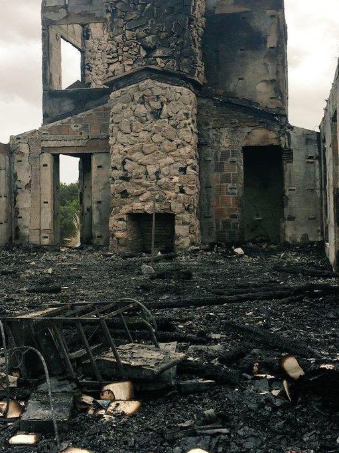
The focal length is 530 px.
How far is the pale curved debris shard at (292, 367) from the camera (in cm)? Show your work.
Edge pixels: (284, 356), (298, 379)
True size ≈ 22.8 cm
Apparent size = √((298 − 284)² + (379 − 356)²) = 27 px
Distance = focal length × true size ÷ apparent size = 530 × 22.8 ÷ 27 = 447.6 cm
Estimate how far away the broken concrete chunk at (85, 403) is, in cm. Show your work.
Edge pixels: (75, 403), (94, 403)
True size ≈ 15.5 cm
Apparent size = 94 − 75 = 19 px
Distance = focal length × true size ÷ apparent size = 530 × 15.5 ÷ 19 = 432.4 cm
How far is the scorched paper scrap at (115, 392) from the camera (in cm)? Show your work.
Edge pixels: (100, 391), (134, 391)
True size ≈ 27.7 cm
Apparent size = 134 − 100 = 34 px
Distance = focal length × true size ÷ apparent size = 530 × 27.7 ÷ 34 = 431.8 cm
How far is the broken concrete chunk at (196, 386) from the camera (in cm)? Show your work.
Edge pixels: (176, 388), (215, 384)
True size ≈ 33.5 cm
Apparent size = √((215 − 176)² + (388 − 384)²) = 39 px
Distance = focal length × true size ÷ apparent size = 530 × 33.5 ÷ 39 = 455.3 cm
